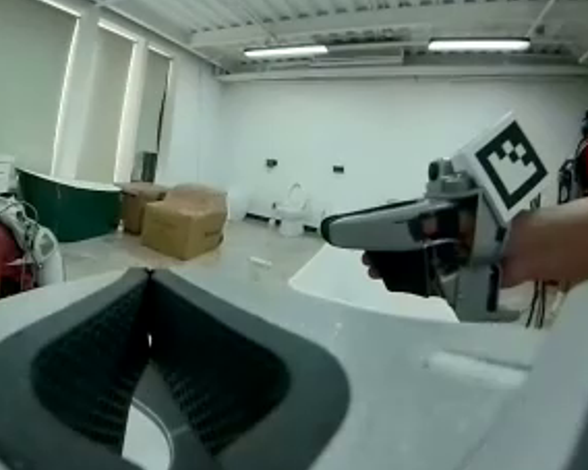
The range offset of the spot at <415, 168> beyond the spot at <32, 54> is 3.0 m.
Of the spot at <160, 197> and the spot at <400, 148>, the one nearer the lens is the spot at <160, 197>.
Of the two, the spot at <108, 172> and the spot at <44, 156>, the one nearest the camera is the spot at <44, 156>.
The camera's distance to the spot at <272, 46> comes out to 4.0 m.
